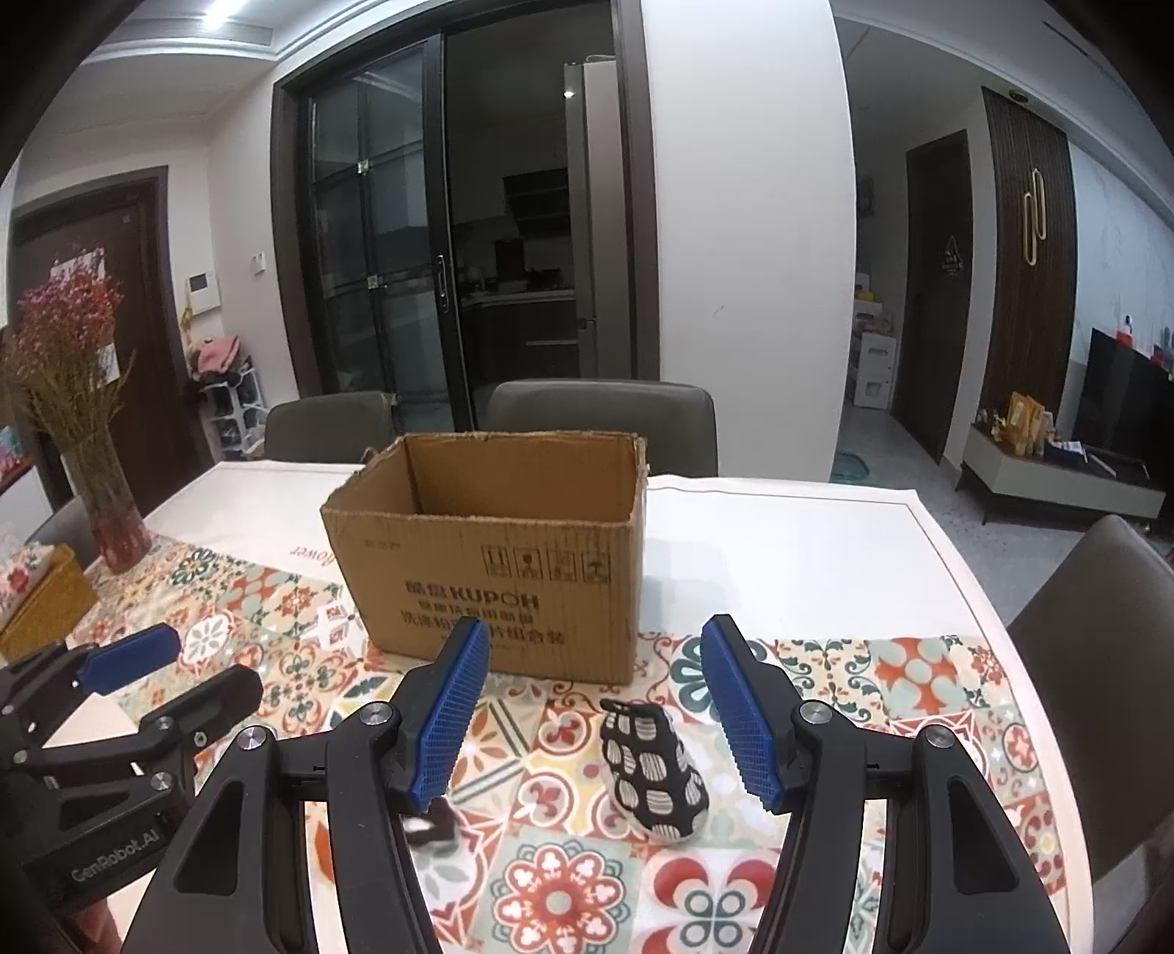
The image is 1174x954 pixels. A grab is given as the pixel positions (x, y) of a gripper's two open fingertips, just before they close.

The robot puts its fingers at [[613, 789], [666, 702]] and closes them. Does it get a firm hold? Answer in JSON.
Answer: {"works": true}

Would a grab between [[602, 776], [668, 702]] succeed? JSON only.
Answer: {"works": true}

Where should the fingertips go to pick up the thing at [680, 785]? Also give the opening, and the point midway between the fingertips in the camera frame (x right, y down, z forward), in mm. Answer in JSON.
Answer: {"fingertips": [[591, 762], [677, 702]], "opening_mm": 67, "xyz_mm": [25, 133, 244]}

